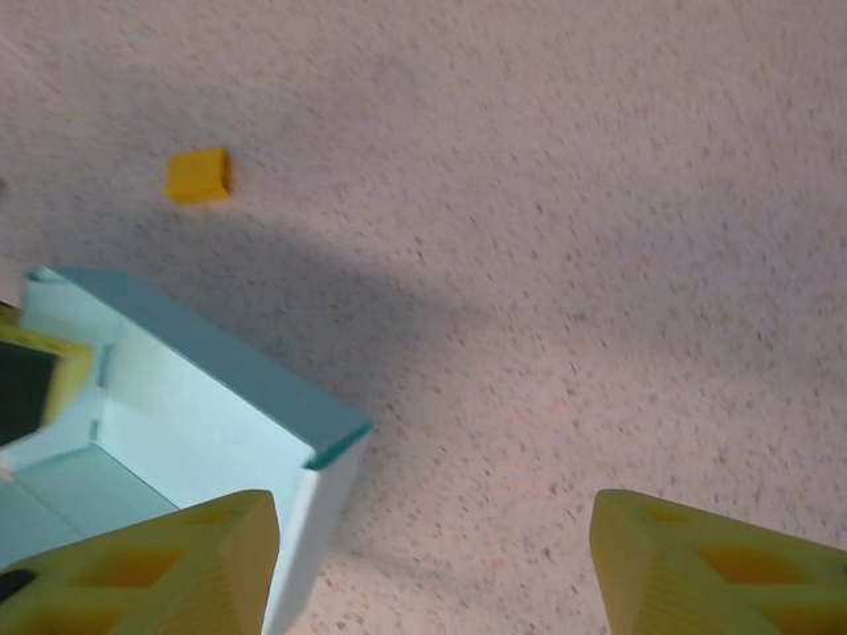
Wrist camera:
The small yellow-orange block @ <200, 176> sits 34 cm from the camera.
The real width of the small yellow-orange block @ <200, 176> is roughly 4 cm.
